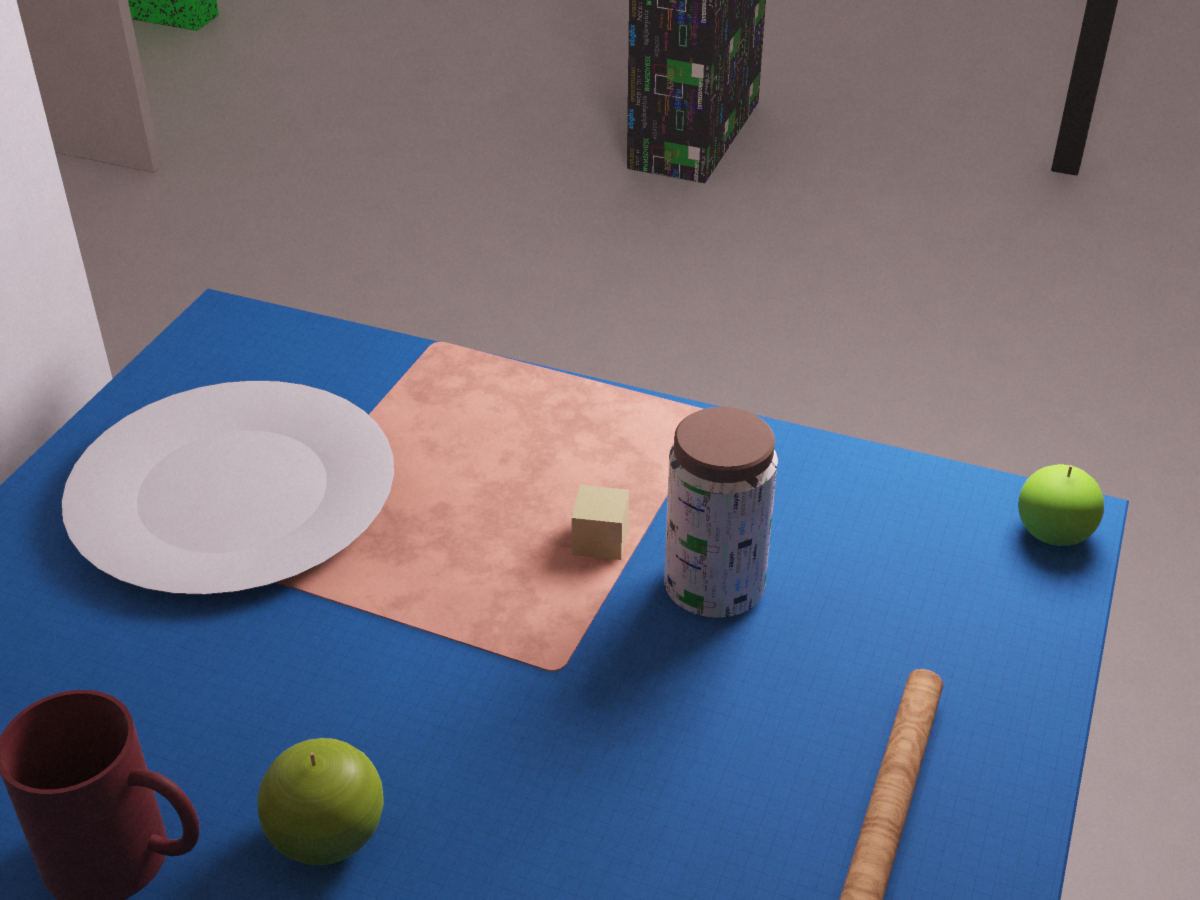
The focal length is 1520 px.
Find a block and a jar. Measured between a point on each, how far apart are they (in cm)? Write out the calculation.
Block: pixel (600, 522), depth ≈ 114.7 cm
Jar: pixel (719, 511), depth ≈ 104.9 cm
Gap across the image ≈ 8.3 cm
Depth gap = 114.7 - 104.9 = 9.8 cm
Straight-line distance = √(gap across the image² + depth gap²) = √(8.3² + 9.8²) = 12.8 cm
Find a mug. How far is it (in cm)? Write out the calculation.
Position in the image: (99, 814)
Edge pixels: (25, 708), (146, 885)
Size in the image = √((146 - 25)² + (885 - 708)²) = 214 px
Actual size ≈ 13.4 cm
Distance = focal length × actual size / size in the image = 1520 × 13.4 / 214 = 95.2 cm
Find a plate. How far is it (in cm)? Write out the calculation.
Position in the image: (227, 487)
Edge pixels: (63, 516), (392, 458)
Size in the image = √((392 - 63)² + (516 - 458)²) = 334 px
Actual size ≈ 26.0 cm
Distance = focal length × actual size / size in the image = 1520 × 26.0 / 334 = 118.3 cm
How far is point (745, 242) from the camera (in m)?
3.033
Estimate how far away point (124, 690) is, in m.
1.068
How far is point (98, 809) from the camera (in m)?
0.881
